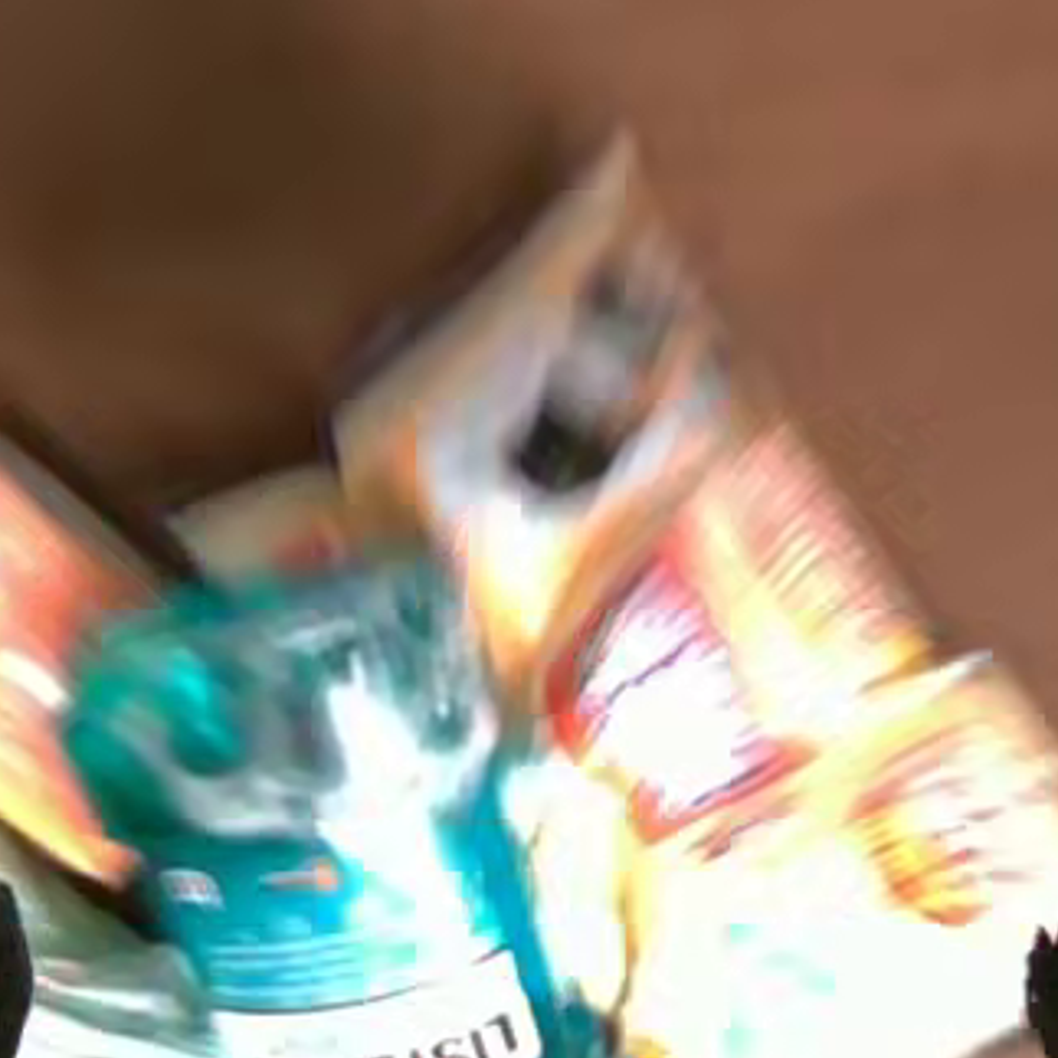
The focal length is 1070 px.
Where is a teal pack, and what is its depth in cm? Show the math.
Location: (293, 751)
Edge pixels: (164, 920), (500, 808)
Apparent span = sqrt((500 - 164)^2 + (920 - 808)^2) = 354 px
Actual span ≈ 5.7 cm
Depth = focal length * actual span / apparent span = 1070 * 5.7 / 354 = 17.2 cm
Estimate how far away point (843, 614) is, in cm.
24.4
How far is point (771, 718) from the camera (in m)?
0.240
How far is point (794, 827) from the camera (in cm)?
24.4
